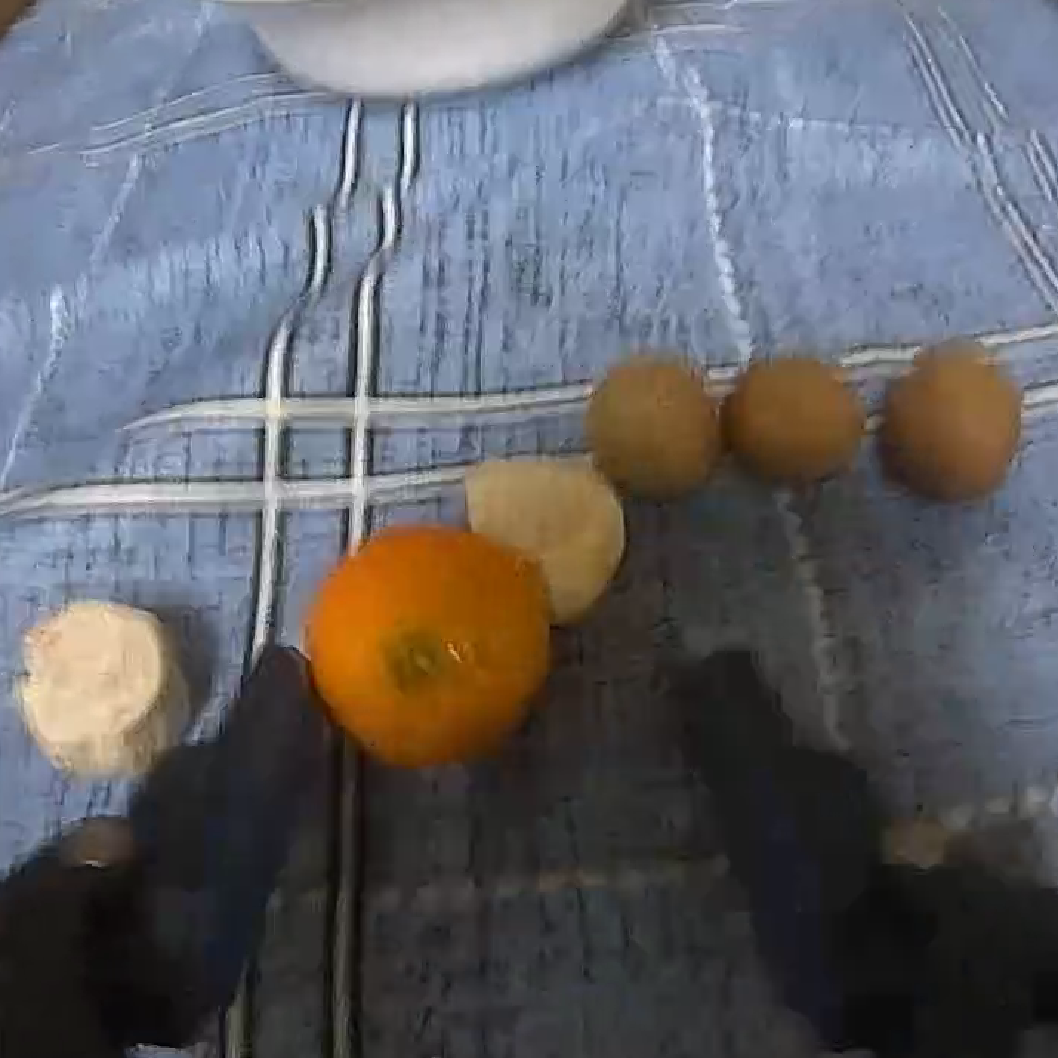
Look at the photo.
Input: If this photo were turned upside down, would the beige chunk at pixel (105, 703) show up to the right or left of the orange at pixel (434, 623)?
Output: right
Input: Suppose an object were set at the exact midpoint of the orange at pixel (434, 623) and the beige chunk at pixel (105, 703). Would it show up right of the orange at pixel (434, 623) in the image?
Output: no
